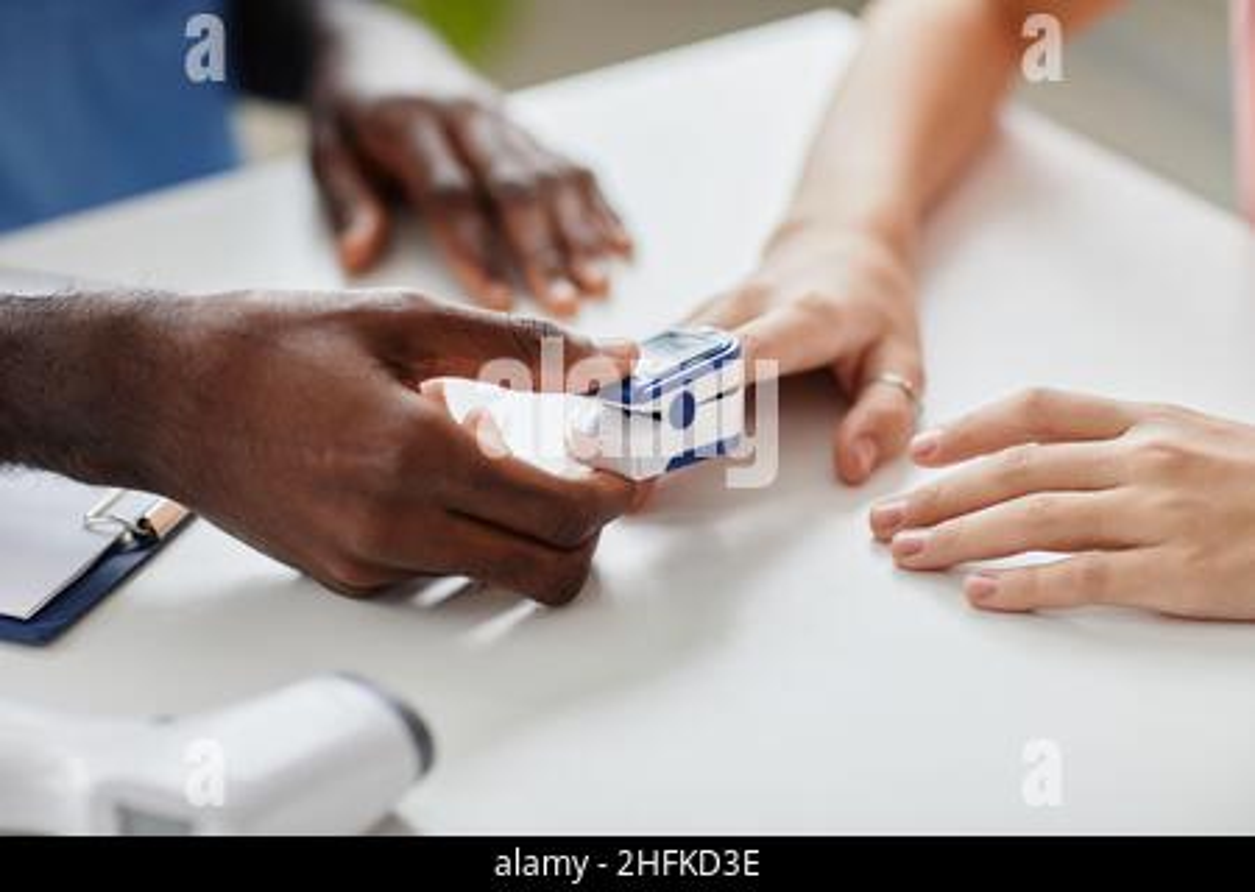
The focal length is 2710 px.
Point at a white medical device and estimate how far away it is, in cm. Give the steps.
Position in the image: (667, 408)
Edges: (587, 461), (740, 358)
Apparent span = sqrt((740 - 587)**2 + (461 - 358)**2) = 184 px
Physical span ~ 4.9 cm
Depth = focal length * physical span / apparent span = 2710 * 4.9 / 184 = 72.2 cm
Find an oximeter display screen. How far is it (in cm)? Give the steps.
Position in the image: (670, 352)
Edges: (634, 369), (712, 338)
Apparent span = sqrt((712 - 634)**2 + (369 - 338)**2) = 84 px
Physical span ~ 2.3 cm
Depth = focal length * physical span / apparent span = 2710 * 2.3 / 84 = 74.2 cm
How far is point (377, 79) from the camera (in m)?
0.951
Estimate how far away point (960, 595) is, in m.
0.717
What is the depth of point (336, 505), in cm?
68.9
